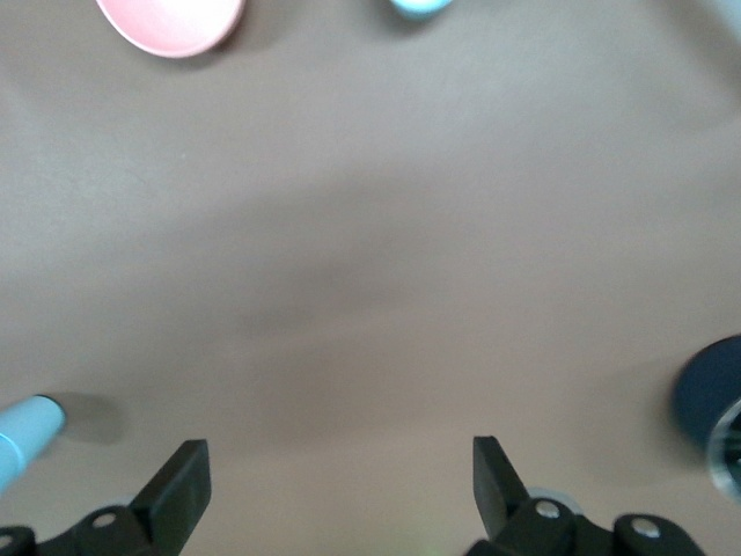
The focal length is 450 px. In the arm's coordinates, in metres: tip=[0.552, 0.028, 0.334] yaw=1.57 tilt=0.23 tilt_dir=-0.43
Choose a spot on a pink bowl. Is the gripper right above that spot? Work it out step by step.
Pink bowl: pixel (166, 28)
Going straight down, the gripper lands at: (390, 235)
Gap right in the picture ≈ -0.212 m
Gap up in the picture ≈ 0.203 m
Picture right, in the arm's axes = (cos(yaw), sin(yaw)) = (cos(1.57), sin(1.57)) = (0.001, 1.000)
Picture up, in the arm's axes = (-sin(yaw), cos(yaw)) = (-1.000, 0.001)
Move = gap right · picture right + gap up · picture up = -0.212 · (0.001, 1.000) + 0.203 · (-1.000, 0.001) = (-0.203, -0.212) m
New position = tip + move = (0.552, 0.028) + (-0.203, -0.212) = (0.349, -0.184) m
Distance to move = √((-0.203)² + (-0.212)²) = 0.294 m
Lined up (within 0.02 m)? 0.294 ≥ 0.02, so no
